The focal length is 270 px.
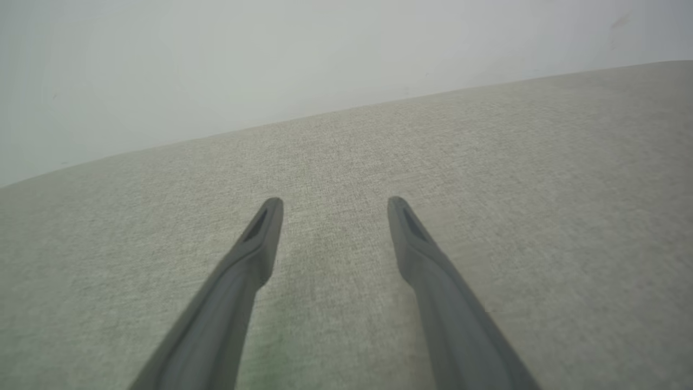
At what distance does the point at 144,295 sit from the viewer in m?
0.123

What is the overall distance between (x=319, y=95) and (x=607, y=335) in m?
0.464

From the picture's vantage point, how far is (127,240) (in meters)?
0.157

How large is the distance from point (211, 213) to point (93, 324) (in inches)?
3.03

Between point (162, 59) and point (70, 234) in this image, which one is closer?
point (70, 234)

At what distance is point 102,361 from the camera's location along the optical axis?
0.100 meters

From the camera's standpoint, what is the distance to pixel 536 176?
160 mm

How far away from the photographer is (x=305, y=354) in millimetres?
97

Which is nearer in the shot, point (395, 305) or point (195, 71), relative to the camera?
point (395, 305)

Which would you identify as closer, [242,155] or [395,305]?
[395,305]

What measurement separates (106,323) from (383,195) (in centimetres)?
15.2

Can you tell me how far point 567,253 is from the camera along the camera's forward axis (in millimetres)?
117

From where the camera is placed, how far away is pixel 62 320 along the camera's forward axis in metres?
0.116

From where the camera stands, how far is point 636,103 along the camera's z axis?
0.748 ft

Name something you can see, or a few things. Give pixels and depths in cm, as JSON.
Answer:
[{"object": "pale wall", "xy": [270, 65], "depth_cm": 43.1}]

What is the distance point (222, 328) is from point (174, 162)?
0.227 metres

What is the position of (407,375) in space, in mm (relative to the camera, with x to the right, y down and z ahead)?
(21, 65, 89)

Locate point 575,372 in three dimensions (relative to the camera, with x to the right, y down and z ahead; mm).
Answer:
(77, 62, 83)
